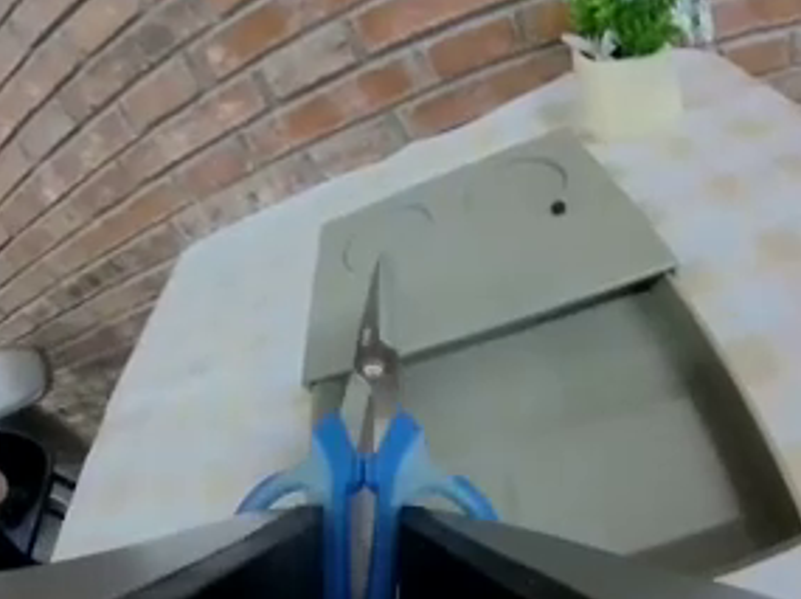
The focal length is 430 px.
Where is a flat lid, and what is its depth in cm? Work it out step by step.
Location: (479, 254)
Opposite edges: (310, 305), (627, 199)
Span in pixels = √((627 - 310)² + (305 - 199)²) = 334 px
Real span ≈ 23.6 cm
Depth = focal length · real span / span in pixels = 430 · 23.6 / 334 = 30.4 cm
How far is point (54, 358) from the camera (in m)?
0.86
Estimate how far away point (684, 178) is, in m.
0.30
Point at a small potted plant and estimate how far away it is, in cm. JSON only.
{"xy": [630, 29], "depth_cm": 30.0}
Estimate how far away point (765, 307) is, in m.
0.21
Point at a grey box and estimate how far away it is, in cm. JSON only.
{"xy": [633, 423], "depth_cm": 20.5}
